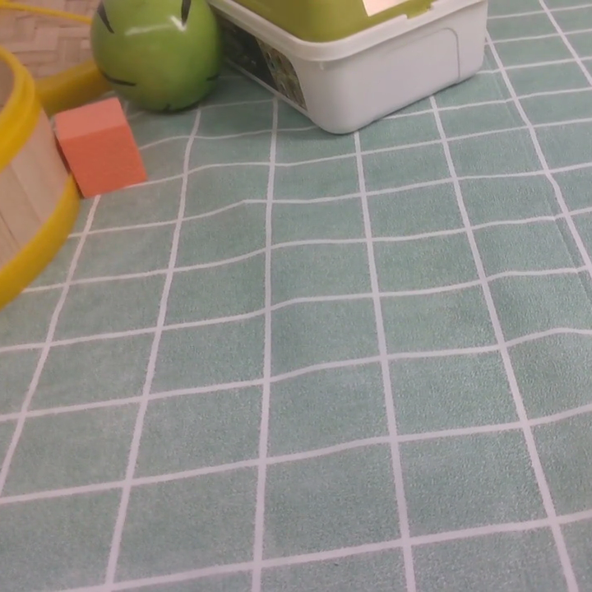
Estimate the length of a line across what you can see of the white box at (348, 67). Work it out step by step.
Actual span ≈ 16.2 cm
Opposite edges: (234, 67), (481, 67)
Apparent span = 481 - 234 = 247 px
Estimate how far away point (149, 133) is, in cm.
45.1
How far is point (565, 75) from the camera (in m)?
0.454
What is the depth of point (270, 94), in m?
0.475
